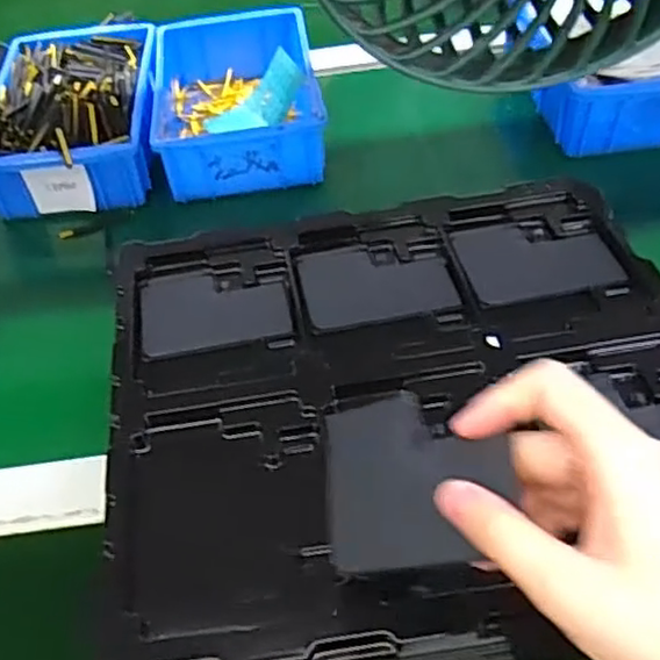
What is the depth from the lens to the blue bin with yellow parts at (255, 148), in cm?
65.3
